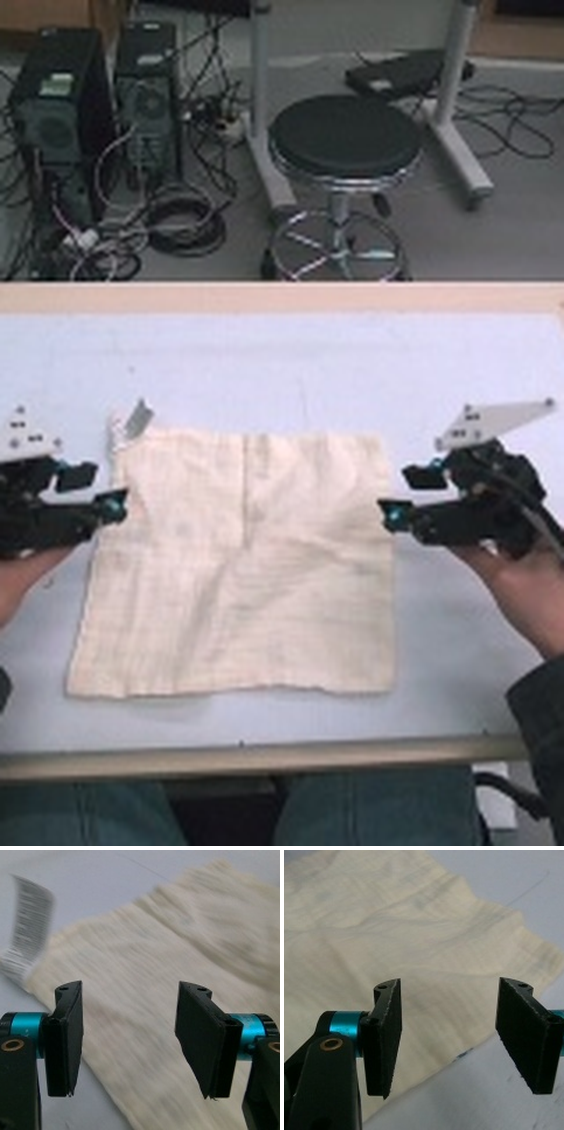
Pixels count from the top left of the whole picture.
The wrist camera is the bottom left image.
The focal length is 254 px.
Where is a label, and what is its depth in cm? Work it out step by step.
Pixel: (27, 925)
Endpoints: (16, 982), (35, 884)
Size in pixels = sqrt((35 - 16)**2 + (982 - 884)**2) = 100 px
Real size ~ 7.2 cm
Depth = focal length * real size / size in pixels = 254 * 7.2 / 100 = 18.3 cm
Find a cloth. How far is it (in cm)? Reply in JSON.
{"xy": [186, 949], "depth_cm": 22.2}
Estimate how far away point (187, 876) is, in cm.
29.6
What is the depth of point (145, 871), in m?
0.30
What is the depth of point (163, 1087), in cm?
15.1
